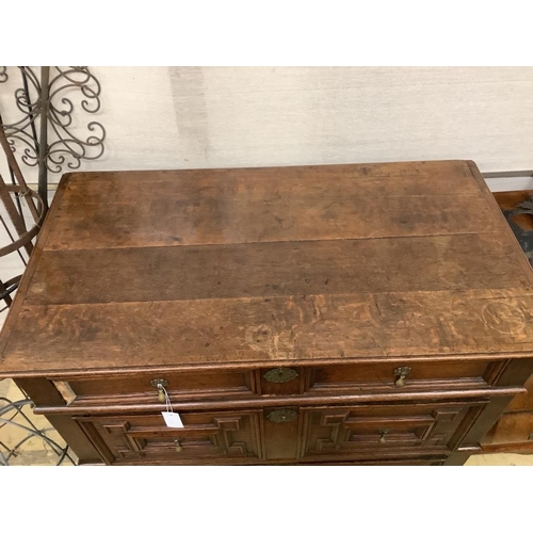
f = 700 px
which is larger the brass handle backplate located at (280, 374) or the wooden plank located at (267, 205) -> wooden plank
